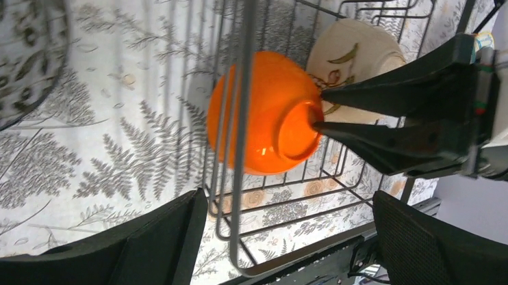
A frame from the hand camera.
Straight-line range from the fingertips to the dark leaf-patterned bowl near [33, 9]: 152 millimetres.
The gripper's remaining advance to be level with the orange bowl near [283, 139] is 80 millimetres.
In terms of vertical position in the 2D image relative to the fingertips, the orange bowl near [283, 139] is further up.
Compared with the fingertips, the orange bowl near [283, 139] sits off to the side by 5 millimetres to the left.
